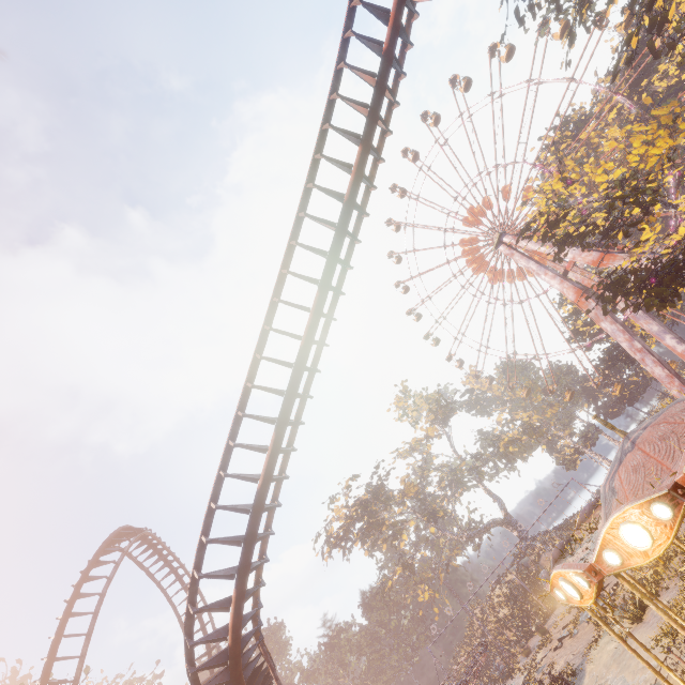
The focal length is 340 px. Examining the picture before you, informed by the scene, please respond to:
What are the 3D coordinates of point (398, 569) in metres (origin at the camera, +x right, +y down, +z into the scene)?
(7.78, 31.50, 47.44)

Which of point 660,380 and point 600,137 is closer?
point 660,380

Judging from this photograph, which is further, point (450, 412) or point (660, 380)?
point (450, 412)

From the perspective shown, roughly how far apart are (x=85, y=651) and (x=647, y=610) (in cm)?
2921

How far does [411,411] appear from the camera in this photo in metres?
71.4

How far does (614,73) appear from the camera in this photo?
20562mm

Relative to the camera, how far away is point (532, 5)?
24.6 metres

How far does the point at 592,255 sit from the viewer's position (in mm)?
35094

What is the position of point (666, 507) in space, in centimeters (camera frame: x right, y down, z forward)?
(464, 237, 491)

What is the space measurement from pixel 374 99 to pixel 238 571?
14335mm

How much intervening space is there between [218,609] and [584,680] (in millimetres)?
21265

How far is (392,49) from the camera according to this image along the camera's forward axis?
9.95 meters

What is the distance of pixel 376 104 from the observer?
10.1 metres

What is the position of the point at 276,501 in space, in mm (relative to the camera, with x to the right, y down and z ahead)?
(-2209, 5333, 11492)

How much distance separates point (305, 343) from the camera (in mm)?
10398

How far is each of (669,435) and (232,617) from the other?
461 inches

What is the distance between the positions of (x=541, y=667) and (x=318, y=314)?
1346 inches

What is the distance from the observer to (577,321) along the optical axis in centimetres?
4856

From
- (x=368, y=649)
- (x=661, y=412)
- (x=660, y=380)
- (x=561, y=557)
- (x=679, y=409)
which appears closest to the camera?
(x=679, y=409)

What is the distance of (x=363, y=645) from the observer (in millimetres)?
67500

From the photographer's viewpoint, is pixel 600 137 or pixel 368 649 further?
pixel 368 649

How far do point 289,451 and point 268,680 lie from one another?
10.3m

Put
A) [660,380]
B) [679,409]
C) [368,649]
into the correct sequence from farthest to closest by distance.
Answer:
[368,649]
[660,380]
[679,409]
